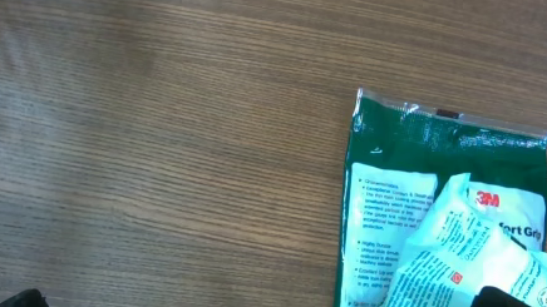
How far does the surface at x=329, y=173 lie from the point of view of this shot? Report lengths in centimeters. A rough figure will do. 25 centimeters
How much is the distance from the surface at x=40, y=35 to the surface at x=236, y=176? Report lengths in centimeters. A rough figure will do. 14 centimeters
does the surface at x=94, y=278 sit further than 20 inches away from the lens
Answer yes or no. no
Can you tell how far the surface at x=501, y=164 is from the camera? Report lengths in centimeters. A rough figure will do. 26 centimeters
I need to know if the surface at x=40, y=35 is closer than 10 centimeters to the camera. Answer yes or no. no
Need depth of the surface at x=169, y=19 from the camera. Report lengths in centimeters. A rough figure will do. 25 centimeters
